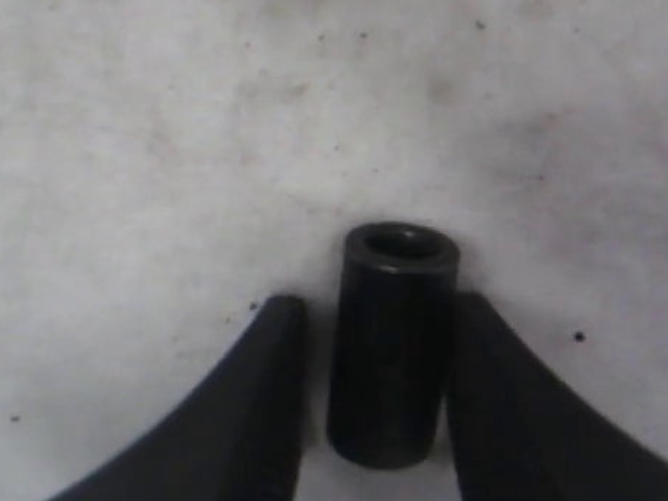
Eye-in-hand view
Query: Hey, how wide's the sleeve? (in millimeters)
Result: 18
